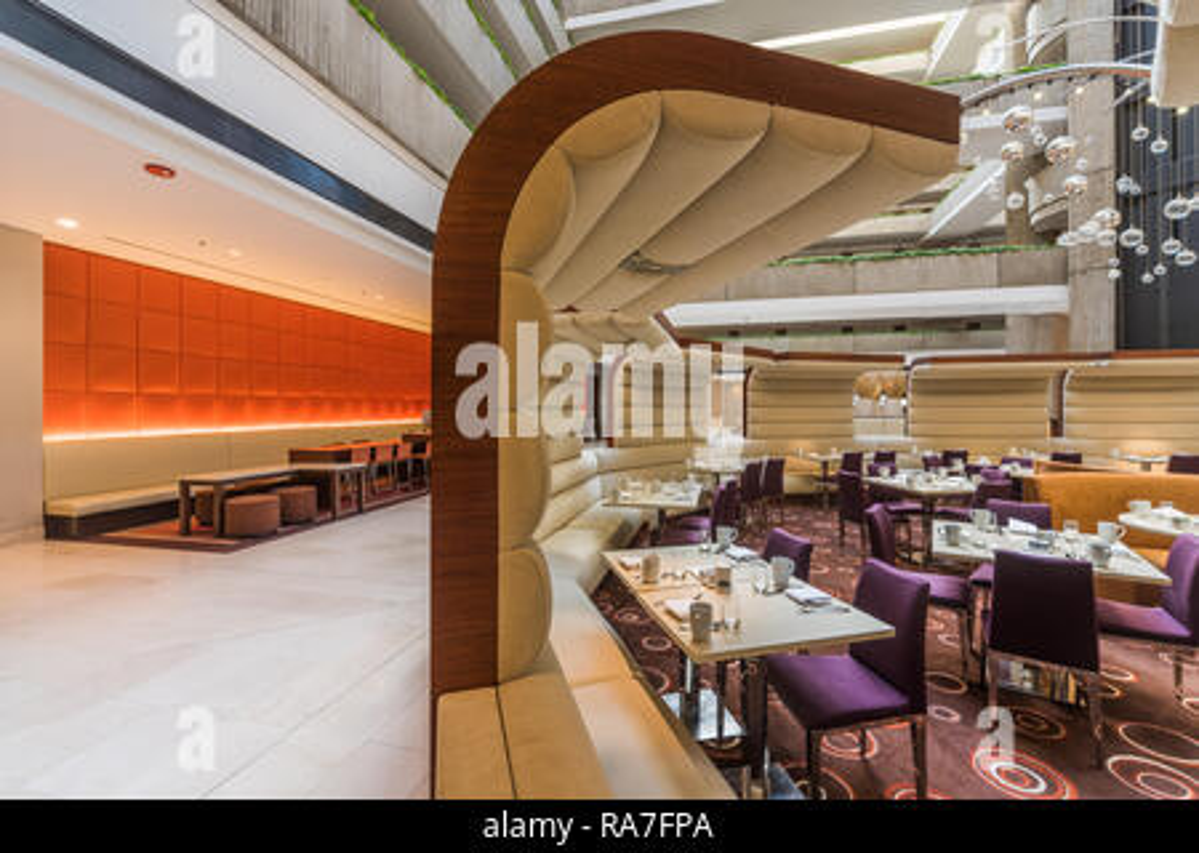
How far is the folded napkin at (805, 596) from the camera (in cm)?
236.7
